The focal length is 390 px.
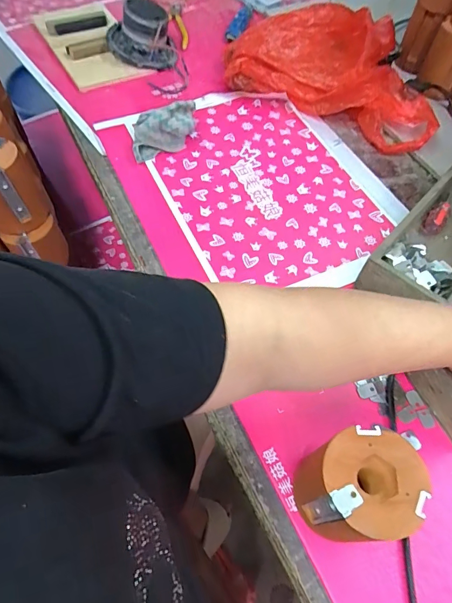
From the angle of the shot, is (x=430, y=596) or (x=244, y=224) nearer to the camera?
(x=430, y=596)

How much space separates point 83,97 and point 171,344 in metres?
0.70

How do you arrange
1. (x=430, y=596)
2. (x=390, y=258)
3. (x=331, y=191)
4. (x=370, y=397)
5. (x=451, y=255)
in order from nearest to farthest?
(x=430, y=596) → (x=370, y=397) → (x=390, y=258) → (x=451, y=255) → (x=331, y=191)

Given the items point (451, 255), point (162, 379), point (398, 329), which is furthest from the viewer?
point (451, 255)

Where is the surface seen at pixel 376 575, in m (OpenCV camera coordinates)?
(0.133, 0.242, 0.331)

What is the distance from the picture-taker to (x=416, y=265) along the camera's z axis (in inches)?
18.20

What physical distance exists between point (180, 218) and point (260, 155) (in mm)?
185

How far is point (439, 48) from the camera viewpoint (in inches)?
27.42

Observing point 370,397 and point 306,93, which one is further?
point 306,93

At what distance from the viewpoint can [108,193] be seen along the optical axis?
1.801ft

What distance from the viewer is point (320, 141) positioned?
25.71 inches

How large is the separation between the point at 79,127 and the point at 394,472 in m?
0.66

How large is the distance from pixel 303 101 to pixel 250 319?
0.58 meters

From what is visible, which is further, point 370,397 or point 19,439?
point 370,397

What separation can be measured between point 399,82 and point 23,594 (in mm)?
790

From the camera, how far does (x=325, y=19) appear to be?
2.255 feet

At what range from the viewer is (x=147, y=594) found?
6.60 inches

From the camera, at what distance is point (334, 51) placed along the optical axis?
0.67 m

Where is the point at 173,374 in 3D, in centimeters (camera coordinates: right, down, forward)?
(-2.5, 3.5, 18.4)

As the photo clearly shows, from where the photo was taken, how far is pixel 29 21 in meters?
0.77

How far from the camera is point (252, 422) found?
40.1 centimetres

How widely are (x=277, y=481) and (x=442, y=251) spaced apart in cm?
38.0

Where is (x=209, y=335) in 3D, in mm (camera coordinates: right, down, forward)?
(-8, 18, 198)
